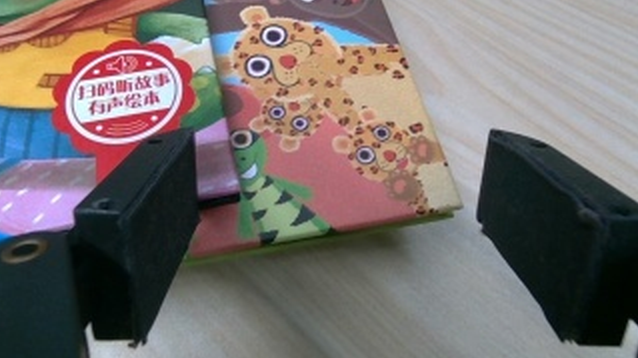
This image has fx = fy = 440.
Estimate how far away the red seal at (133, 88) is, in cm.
11.0
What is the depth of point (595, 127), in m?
0.16
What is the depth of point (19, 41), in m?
0.12
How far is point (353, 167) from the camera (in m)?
0.12
